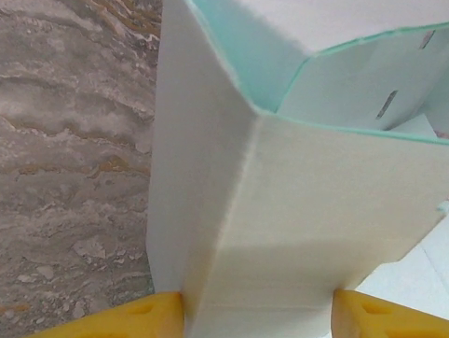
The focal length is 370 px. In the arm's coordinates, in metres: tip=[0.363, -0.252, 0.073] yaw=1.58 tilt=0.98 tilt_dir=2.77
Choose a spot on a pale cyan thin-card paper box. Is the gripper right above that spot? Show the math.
Pale cyan thin-card paper box: at (287, 190)
Where the gripper would land: (256, 313)
Offset right in the picture ≈ -0.016 m, ignoring height (the point only appears right of the landing spot because of the viewpoint)
Offset up in the picture ≈ 0.016 m
Picture right, in the arm's axes = (cos(yaw), sin(yaw)) = (cos(1.58), sin(1.58)) = (-0.009, 1.000)
Picture up, in the arm's axes = (-sin(yaw), cos(yaw)) = (-1.000, -0.009)
Move = offset right * picture right + offset up * picture up = -0.016 * (-0.009, 1.000) + 0.016 * (-1.000, -0.009) = (-0.016, -0.016) m
Goal = tip + move = (0.363, -0.252) + (-0.016, -0.016) = (0.347, -0.268) m
Length of the move = sqrt((-0.016)^2 + (-0.016)^2) = 0.023 m
Lined up (within 0.02 m)? 0.023 >= 0.02, so no
